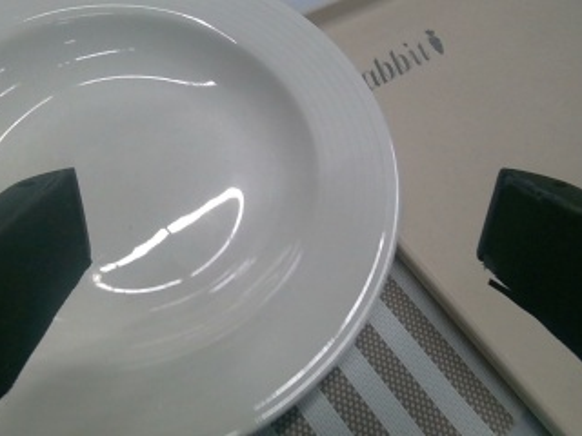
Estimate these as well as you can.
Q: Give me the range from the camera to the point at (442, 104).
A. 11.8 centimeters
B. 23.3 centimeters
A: B
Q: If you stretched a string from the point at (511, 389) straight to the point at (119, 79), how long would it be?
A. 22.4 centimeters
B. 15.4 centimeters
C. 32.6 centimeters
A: A
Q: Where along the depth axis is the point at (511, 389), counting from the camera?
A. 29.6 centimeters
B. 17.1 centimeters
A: B
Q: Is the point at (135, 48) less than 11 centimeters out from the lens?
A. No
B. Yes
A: A
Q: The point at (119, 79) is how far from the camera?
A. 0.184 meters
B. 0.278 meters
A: A
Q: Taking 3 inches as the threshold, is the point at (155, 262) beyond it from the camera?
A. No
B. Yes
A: B
